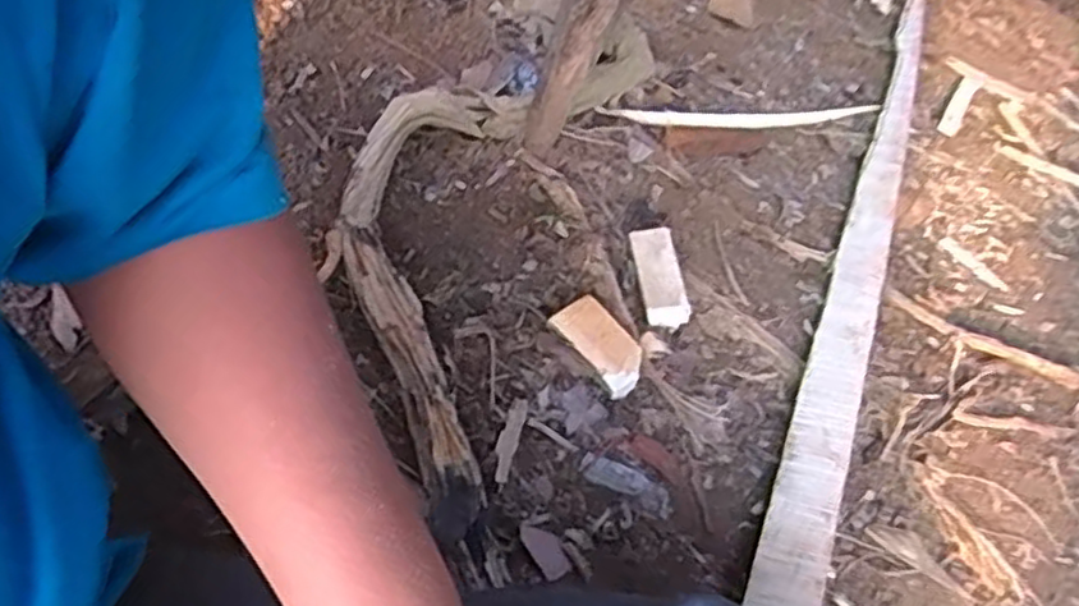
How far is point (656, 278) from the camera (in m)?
0.760
